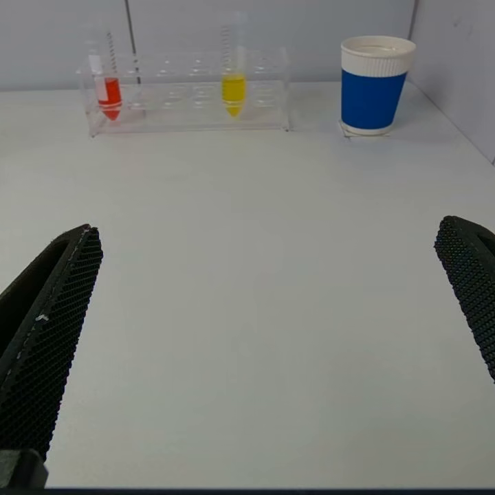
- how wide the blue paper cup is?
- 0.062m
- The blue paper cup — how long is it?
- 0.108m
- Quick one: depth of the blue paper cup?
- 0.443m
